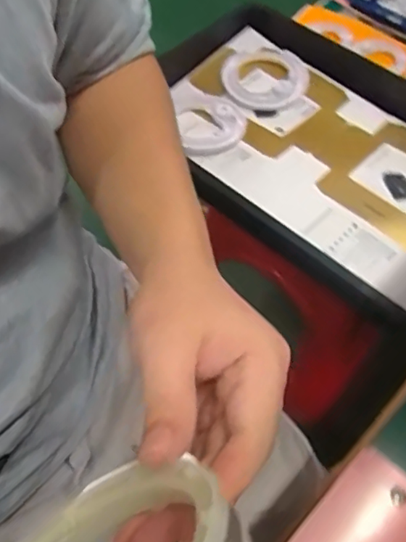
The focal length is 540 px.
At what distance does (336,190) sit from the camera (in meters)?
0.760

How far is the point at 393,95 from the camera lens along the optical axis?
845 millimetres

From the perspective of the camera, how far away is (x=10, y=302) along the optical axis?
1.220 feet

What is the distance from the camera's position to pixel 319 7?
140.5 cm

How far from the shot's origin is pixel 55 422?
43.6cm

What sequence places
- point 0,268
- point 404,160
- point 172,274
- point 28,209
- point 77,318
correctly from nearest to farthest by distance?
point 172,274 < point 28,209 < point 0,268 < point 77,318 < point 404,160

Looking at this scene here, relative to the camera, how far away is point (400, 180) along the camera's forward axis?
767 millimetres

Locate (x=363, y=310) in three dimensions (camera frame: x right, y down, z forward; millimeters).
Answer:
(189, 47, 637)

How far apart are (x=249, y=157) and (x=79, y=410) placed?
47.8 centimetres

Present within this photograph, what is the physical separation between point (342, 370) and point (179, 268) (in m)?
0.435

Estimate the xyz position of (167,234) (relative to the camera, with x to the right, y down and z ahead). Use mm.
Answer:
(-20, -20, 307)

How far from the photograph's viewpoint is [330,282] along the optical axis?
0.657 metres

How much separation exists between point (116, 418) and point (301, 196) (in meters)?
0.424

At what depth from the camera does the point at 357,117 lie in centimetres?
84.7

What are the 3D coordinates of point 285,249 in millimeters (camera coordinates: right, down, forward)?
(104, -26, 682)

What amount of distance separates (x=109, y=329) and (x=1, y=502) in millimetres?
166

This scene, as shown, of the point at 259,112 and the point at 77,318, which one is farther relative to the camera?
the point at 259,112

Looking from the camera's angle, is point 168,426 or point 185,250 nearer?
point 168,426

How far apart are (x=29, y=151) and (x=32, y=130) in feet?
0.039

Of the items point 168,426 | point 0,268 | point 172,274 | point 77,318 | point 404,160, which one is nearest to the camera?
point 168,426

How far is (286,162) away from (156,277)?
0.542 metres

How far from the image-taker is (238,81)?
34.54 inches
